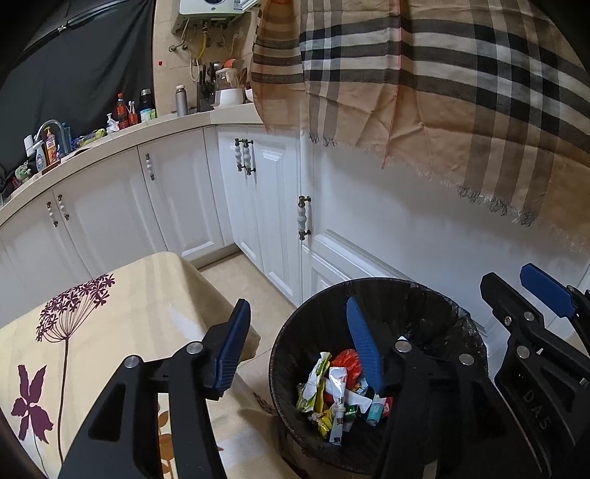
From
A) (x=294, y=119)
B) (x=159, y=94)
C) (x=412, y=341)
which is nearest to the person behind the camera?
(x=412, y=341)

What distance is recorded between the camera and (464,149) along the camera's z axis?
17.8 centimetres

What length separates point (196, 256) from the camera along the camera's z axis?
3.609 ft

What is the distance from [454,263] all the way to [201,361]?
349 mm

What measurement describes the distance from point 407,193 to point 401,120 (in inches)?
5.05

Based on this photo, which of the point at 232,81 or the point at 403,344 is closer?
the point at 403,344

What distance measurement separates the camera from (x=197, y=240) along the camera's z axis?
106.4cm

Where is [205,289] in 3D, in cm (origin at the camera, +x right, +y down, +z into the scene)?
(-13.5, 6.1, 30.7)

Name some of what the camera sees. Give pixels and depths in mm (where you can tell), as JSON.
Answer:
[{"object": "plaid scarf", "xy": [443, 91], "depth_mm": 163}, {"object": "round black trash bin", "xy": [434, 294], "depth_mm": 288}, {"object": "counter", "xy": [110, 136]}, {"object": "beige flowered cloth", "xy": [93, 323]}]

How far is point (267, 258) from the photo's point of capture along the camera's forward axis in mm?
891

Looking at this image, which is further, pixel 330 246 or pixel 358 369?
pixel 330 246

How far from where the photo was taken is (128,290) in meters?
0.206

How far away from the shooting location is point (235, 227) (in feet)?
3.529

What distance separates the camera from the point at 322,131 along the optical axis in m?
0.331

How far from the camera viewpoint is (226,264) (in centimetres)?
120.0

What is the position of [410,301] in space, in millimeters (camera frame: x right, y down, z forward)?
(174, 85, 315)

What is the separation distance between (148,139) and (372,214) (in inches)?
33.64

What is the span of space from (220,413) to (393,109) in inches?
13.22
